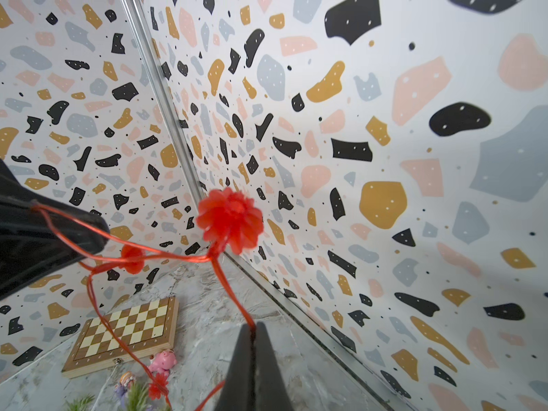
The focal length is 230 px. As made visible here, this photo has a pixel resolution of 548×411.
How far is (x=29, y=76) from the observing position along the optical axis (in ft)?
1.444

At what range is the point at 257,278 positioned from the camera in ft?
2.157

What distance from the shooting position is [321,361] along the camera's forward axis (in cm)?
45.9

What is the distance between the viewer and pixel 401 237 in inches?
11.43

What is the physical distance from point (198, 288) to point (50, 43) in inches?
24.98

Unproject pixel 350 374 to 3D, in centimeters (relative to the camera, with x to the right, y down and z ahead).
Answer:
(14.1, 29.7, 44.8)

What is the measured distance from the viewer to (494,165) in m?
0.201

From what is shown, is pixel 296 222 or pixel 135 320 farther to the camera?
pixel 135 320

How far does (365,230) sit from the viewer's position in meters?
0.325

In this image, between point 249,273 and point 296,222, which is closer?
point 296,222

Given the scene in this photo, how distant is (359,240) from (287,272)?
247 mm

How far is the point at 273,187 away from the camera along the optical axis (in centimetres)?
44.2

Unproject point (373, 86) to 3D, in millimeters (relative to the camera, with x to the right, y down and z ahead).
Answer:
(98, -110, 238)

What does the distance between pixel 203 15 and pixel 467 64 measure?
14.82 inches

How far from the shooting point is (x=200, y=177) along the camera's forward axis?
2.307 feet

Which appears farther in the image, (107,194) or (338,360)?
(107,194)

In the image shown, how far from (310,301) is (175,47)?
597mm
